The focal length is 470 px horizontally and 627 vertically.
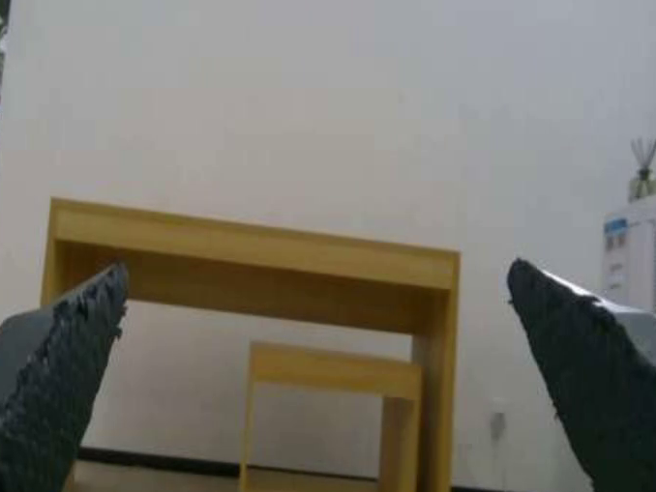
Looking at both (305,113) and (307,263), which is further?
(305,113)

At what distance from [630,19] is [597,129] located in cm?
45.3

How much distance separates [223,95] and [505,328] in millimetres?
1505

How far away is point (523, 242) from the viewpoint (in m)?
2.286

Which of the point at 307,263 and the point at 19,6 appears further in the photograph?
the point at 19,6

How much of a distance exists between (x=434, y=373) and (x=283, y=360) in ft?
1.687

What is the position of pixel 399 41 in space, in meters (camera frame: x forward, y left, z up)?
(2.260, -0.319, 0.710)

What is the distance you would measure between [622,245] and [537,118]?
0.662 meters

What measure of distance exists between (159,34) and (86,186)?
0.599 meters

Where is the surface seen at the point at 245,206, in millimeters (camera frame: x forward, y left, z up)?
(2071, 372, 131)

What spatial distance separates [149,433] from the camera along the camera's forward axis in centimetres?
191.0

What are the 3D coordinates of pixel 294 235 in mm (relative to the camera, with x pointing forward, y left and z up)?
(1495, 111, 24)

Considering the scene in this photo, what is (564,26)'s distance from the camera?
2419 mm

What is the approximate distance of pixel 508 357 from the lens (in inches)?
87.24

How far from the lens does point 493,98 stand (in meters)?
2.323

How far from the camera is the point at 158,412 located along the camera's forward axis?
193.0 centimetres

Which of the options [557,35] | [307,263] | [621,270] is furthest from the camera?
[557,35]

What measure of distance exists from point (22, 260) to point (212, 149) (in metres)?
0.894

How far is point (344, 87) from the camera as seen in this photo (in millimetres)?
2197

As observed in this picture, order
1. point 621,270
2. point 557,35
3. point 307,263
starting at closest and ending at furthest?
point 307,263 → point 621,270 → point 557,35

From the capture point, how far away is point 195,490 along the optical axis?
5.638 feet

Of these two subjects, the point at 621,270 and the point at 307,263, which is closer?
the point at 307,263

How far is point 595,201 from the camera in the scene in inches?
93.15
